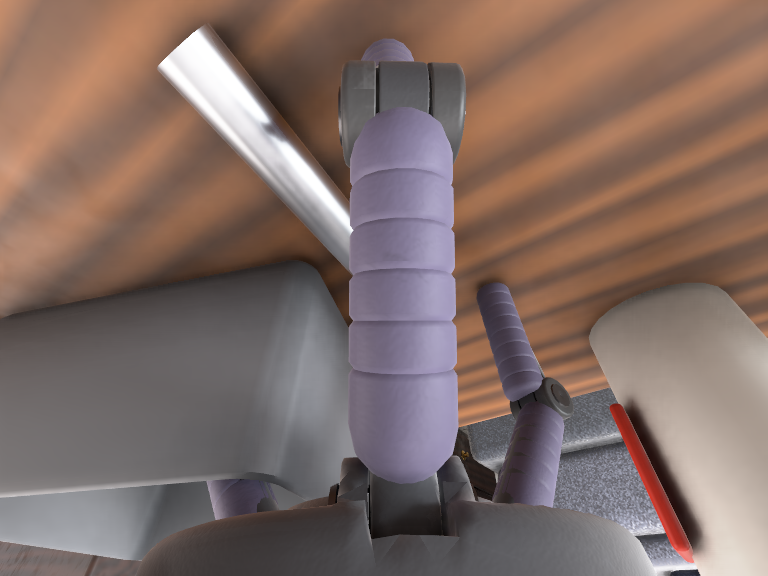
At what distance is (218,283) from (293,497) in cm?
14.6

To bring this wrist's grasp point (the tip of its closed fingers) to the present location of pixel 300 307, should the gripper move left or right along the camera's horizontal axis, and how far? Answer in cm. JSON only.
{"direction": "left", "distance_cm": 2.8}

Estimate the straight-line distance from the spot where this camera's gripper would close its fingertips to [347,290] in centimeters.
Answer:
3.4

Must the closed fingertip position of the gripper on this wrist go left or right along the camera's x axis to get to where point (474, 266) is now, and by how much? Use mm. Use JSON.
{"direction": "right", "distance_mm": 38}

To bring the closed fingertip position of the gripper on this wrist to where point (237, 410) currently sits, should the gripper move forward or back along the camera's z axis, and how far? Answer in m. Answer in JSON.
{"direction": "back", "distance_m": 0.033}

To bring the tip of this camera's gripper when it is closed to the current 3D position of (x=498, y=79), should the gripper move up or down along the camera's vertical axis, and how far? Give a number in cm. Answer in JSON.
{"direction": "up", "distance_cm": 3.9}

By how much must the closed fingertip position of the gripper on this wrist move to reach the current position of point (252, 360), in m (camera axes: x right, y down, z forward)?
(-0.039, 0.039, -0.022)

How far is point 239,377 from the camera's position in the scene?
0.10 meters

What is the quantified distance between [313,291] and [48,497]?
17.5cm

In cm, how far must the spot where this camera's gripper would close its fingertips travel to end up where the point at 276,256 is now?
4.3

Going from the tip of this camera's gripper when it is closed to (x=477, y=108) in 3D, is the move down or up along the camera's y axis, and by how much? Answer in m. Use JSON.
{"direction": "up", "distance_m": 0.034}

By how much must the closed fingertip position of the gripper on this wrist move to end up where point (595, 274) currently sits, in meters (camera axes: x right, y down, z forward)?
(0.090, 0.011, 0.019)

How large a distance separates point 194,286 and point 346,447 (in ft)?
0.29

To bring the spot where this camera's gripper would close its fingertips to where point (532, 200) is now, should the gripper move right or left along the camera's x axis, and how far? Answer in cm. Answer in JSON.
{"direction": "right", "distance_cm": 5.2}

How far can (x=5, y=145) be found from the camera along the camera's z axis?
10.7 centimetres

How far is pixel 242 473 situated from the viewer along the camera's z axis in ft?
0.28

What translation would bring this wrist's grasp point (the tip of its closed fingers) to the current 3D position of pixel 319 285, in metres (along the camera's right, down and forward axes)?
(-0.025, 0.016, 0.009)

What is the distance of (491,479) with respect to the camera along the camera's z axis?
234.1 cm

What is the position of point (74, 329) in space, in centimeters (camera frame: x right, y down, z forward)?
(-12.3, 1.7, 14.1)

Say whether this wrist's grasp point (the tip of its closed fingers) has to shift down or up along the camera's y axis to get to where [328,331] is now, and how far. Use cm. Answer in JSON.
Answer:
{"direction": "down", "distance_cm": 3.4}
